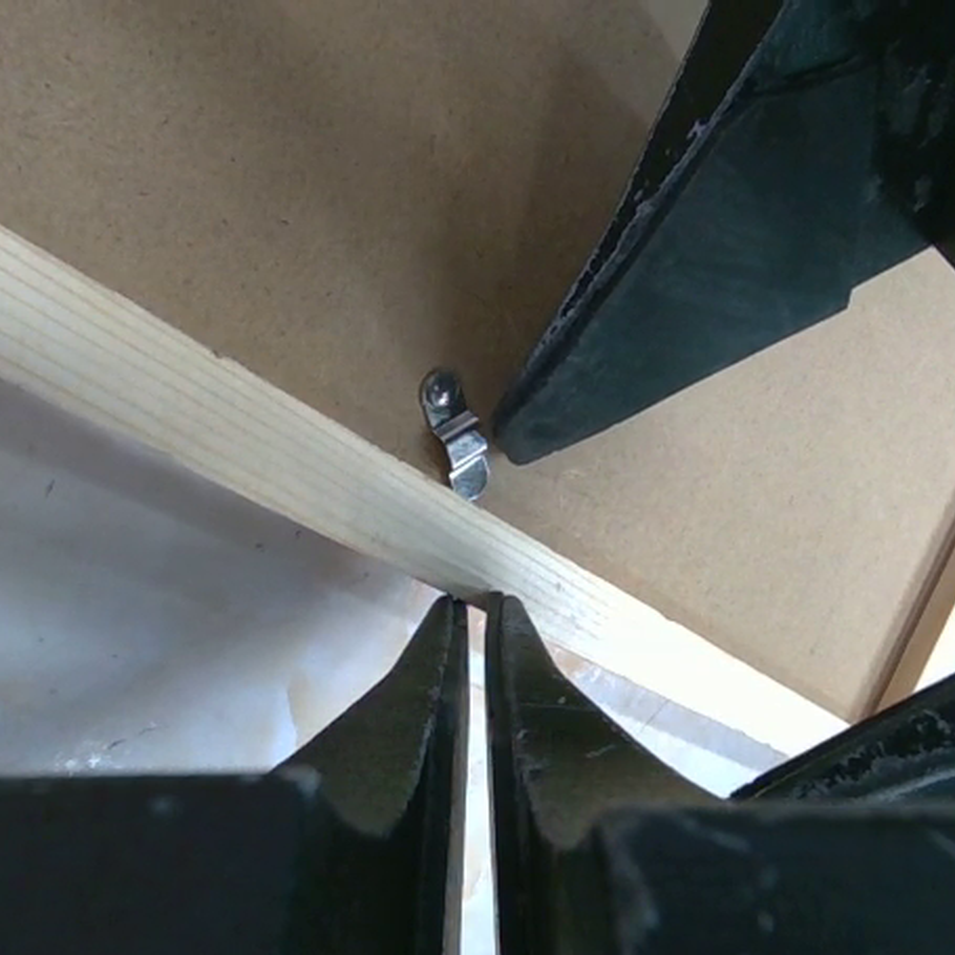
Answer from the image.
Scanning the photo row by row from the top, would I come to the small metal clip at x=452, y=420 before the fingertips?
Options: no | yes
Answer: yes
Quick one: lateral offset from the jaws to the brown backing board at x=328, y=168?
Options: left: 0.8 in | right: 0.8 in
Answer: left: 0.8 in
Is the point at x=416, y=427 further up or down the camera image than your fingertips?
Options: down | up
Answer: up
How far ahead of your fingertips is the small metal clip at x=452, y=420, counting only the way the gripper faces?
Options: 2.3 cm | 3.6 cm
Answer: 2.3 cm
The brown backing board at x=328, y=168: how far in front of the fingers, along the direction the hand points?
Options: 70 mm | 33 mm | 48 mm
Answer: 33 mm
